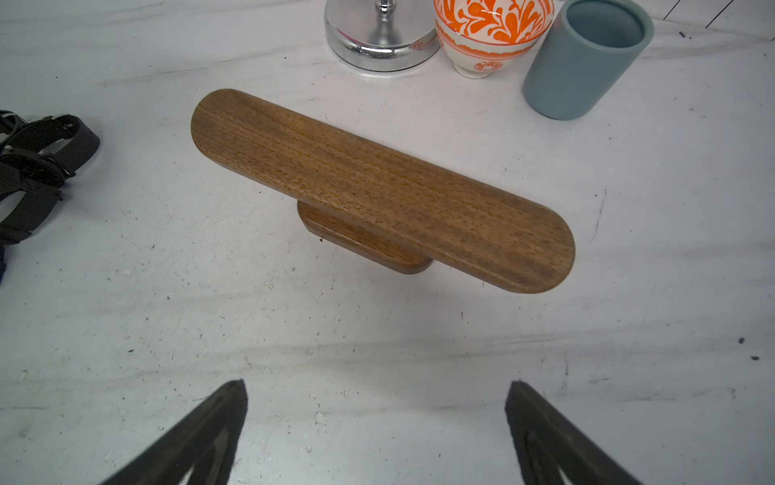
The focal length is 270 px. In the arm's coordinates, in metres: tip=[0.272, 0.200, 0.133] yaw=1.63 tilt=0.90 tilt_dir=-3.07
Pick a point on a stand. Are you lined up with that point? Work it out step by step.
Stand: pixel (378, 185)
Going straight down, the gripper lands at: (380, 386)
Offset right in the image: about -0.001 m
Offset up in the image: about 0.107 m
Image right, in the arm's axes = (cos(yaw), sin(yaw)) = (cos(1.63), sin(1.63)) = (-0.059, 0.998)
Image up, in the arm's axes = (-sin(yaw), cos(yaw)) = (-0.998, -0.059)
Move = offset right * image right + offset up * image up = -0.001 * (-0.059, 0.998) + 0.107 * (-0.998, -0.059) = (-0.107, -0.007) m
New position = tip + move = (0.272, 0.200) + (-0.107, -0.007) = (0.165, 0.193) m
Distance to move = sqrt((-0.107)^2 + (-0.007)^2) = 0.107 m
Lined up (within 0.02 m)? 0.107 >= 0.02, so no
